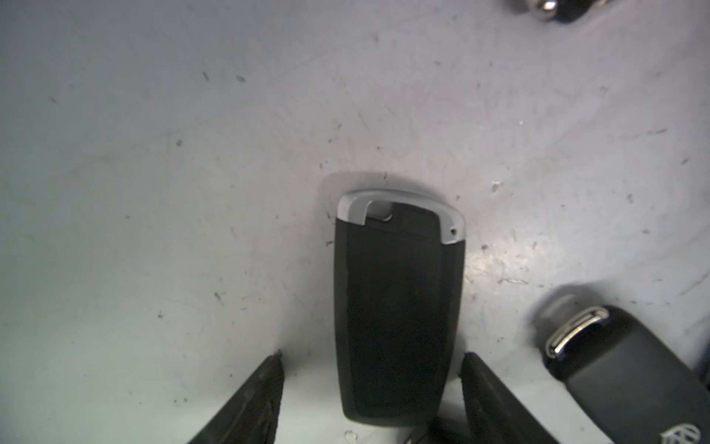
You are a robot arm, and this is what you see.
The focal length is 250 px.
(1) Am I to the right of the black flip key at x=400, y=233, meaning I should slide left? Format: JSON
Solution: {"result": false}
